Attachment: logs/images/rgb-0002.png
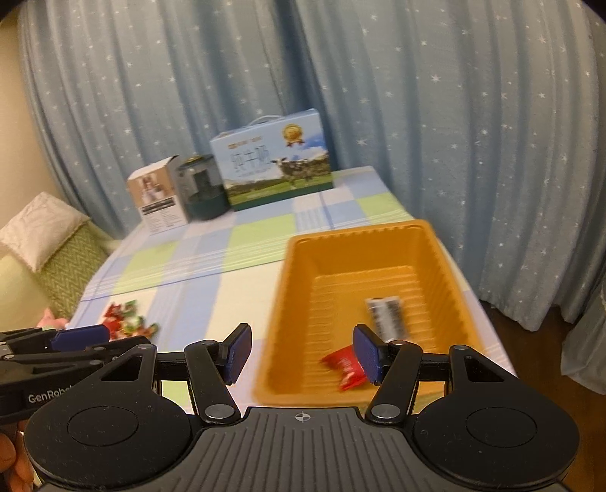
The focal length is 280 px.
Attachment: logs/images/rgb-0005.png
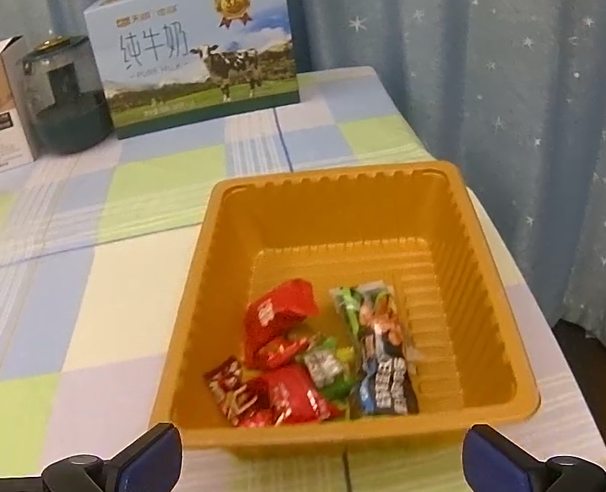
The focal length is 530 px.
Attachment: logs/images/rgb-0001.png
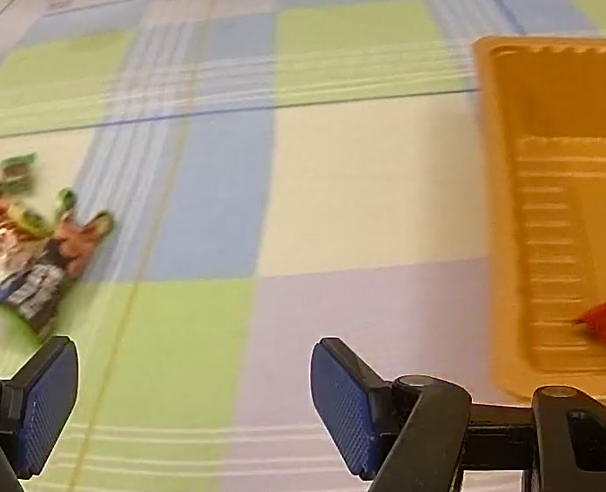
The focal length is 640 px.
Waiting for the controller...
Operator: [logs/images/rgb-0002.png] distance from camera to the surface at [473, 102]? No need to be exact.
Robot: 64 centimetres
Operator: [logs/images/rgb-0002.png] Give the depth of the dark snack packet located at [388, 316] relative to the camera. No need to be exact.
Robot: 33 centimetres
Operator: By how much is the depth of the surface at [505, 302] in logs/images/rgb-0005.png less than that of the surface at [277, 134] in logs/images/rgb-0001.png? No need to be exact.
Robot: 15 centimetres
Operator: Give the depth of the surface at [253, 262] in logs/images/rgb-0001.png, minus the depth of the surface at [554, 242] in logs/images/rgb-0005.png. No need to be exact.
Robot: -73 centimetres
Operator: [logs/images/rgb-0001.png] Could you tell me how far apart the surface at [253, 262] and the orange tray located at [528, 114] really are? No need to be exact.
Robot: 21 centimetres
